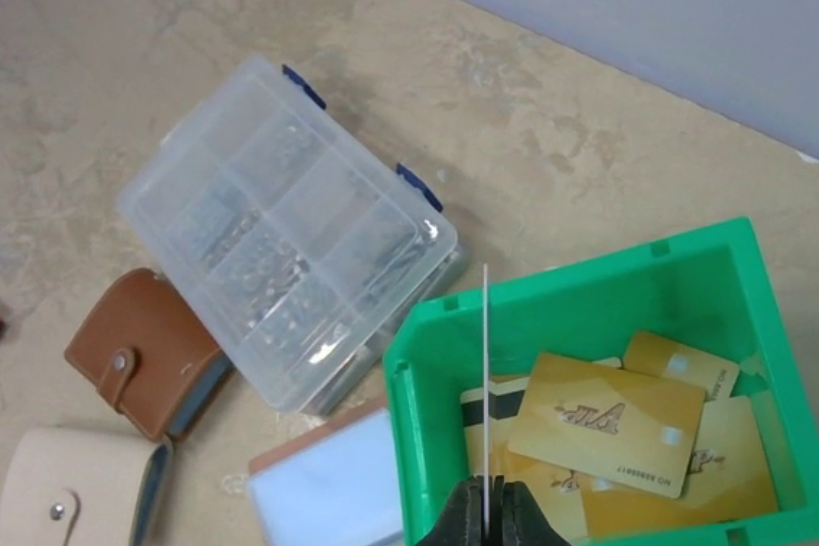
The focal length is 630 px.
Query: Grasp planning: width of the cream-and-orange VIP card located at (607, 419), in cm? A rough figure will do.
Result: 5 cm
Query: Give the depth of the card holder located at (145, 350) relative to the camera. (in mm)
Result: 382 mm
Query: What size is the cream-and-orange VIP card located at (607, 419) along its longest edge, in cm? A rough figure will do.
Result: 8 cm
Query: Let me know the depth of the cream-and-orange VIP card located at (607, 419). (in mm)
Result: 306 mm
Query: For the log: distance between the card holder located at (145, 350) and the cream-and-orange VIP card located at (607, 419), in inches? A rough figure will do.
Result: 11 in
